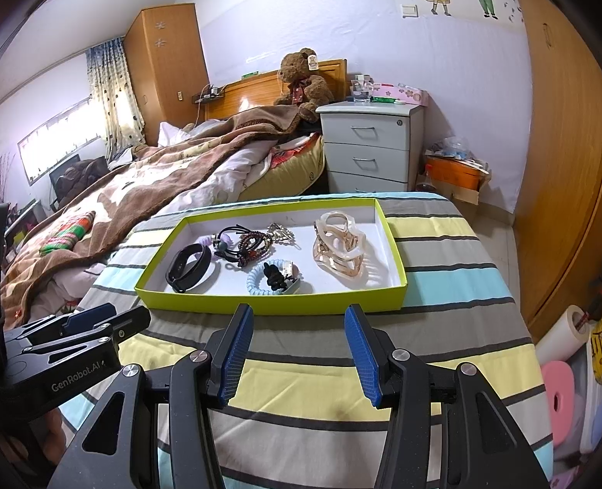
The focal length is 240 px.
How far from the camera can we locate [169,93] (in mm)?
1557

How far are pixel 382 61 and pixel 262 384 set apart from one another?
4.794 ft

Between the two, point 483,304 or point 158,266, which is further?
point 158,266

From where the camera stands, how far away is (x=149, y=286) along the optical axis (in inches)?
9.37

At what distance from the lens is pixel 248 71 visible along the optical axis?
1.516 m

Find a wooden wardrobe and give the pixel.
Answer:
[561,146]

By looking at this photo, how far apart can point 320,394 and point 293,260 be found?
149 mm

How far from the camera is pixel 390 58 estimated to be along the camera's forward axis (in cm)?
92.5

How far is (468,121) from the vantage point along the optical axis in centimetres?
88.1

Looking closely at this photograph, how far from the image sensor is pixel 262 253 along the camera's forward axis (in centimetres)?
27.5

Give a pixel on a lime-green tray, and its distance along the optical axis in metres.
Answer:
(268, 302), 0.194 metres

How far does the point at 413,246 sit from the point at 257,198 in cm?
67.2

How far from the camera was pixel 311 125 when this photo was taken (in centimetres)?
104.5

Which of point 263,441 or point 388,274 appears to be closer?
point 263,441

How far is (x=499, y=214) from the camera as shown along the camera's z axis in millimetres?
1005

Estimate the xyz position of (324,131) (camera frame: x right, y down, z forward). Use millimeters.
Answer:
(103, -496, 954)

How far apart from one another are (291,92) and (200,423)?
1.361 metres

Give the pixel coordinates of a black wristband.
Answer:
[189, 267]

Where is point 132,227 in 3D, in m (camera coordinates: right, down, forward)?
(-0.458, -0.050, 0.529)

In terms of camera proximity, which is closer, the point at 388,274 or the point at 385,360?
the point at 385,360

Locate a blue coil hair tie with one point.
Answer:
(256, 276)
